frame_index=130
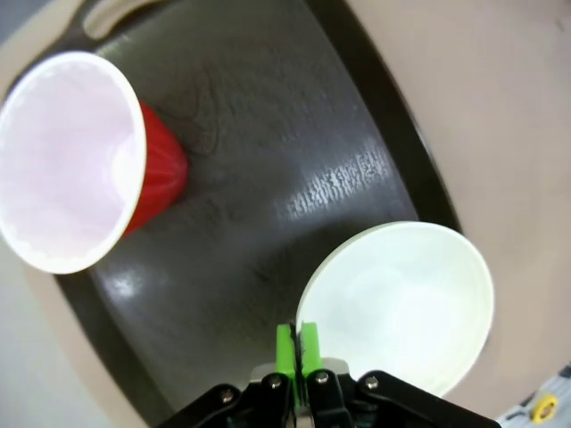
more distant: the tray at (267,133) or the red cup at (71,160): The tray.
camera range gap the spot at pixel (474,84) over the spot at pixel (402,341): 5.3 cm.
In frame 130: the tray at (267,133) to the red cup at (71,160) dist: 13.1 cm.
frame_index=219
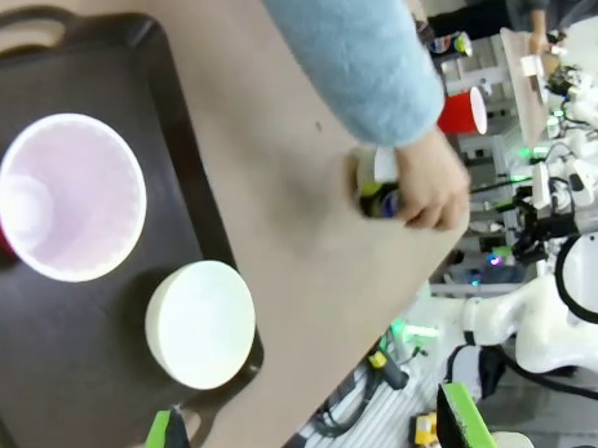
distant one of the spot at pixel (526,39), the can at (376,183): The spot at pixel (526,39).
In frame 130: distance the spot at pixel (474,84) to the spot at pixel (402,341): 20.2 cm.
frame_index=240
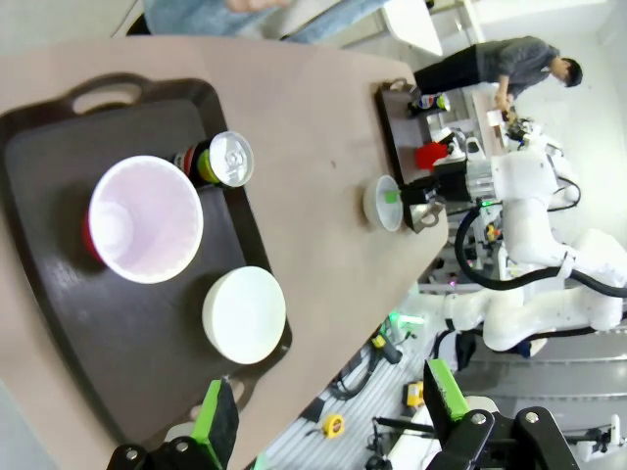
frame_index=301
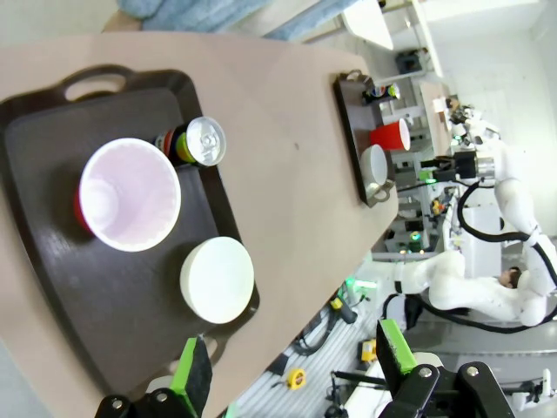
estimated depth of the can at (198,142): 32.3 cm.
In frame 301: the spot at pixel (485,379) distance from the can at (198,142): 31.8 cm.
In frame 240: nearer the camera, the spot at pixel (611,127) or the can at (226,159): The can at (226,159).
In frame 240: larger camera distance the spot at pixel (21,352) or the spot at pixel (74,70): The spot at pixel (74,70).
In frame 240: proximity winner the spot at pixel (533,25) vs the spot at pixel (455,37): The spot at pixel (533,25).
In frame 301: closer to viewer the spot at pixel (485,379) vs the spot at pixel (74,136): The spot at pixel (485,379).
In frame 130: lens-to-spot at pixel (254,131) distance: 21.5 cm.
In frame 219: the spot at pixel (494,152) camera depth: 244.8 cm.
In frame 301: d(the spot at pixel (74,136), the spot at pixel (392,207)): 102.8 cm.
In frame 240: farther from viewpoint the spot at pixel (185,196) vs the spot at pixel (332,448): The spot at pixel (332,448).
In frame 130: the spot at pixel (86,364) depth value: 23.1 cm.
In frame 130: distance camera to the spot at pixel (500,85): 21.2 cm.
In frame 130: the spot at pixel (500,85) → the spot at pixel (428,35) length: 7.5 cm.
